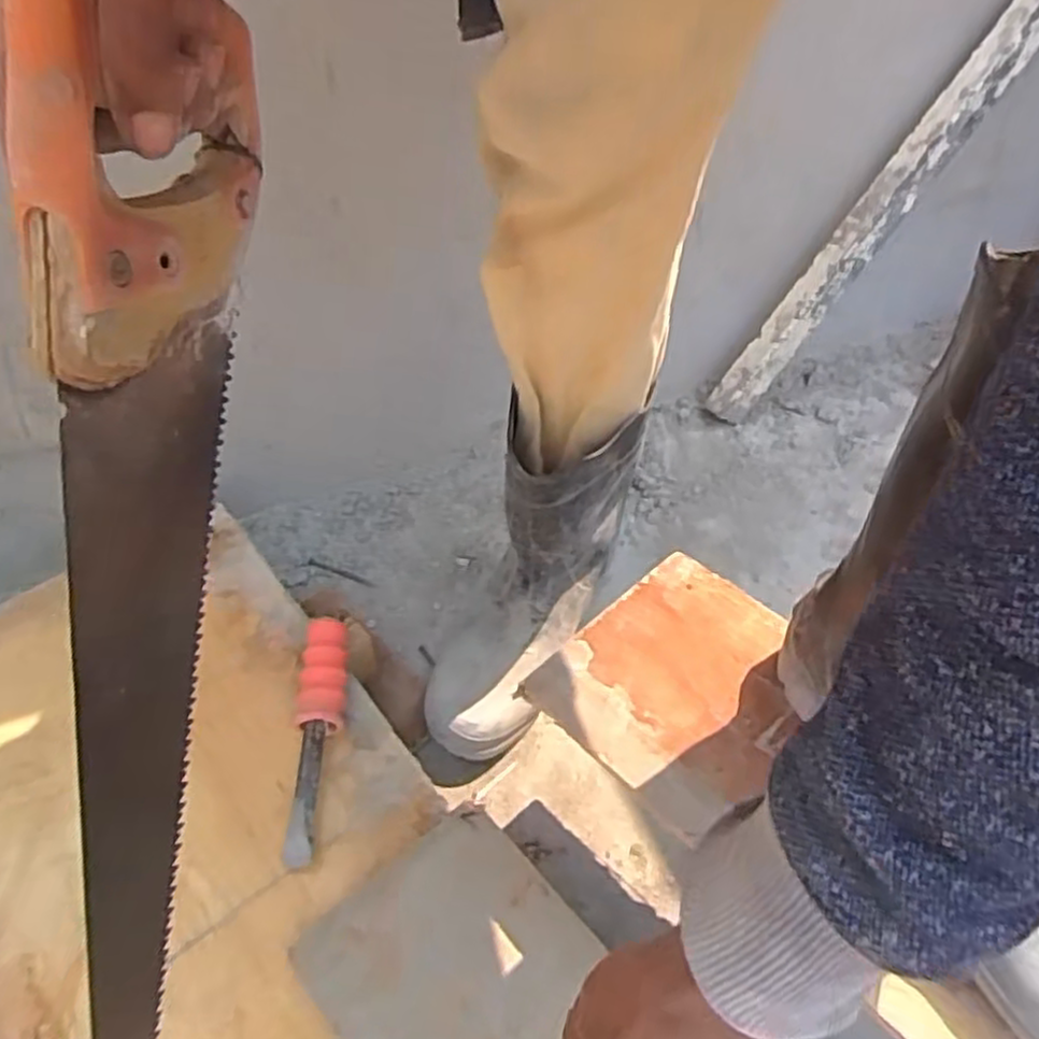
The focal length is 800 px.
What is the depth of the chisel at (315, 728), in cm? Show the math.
Edges: (329, 617), (305, 867)
Physical size ≈ 18.3 cm
Size in pixels = sqrt((329 - 305)^2 + (867 - 617)^2) = 251 px
Depth = focal length * physical size / size in pixels = 800 * 18.3 / 251 = 58.3 cm
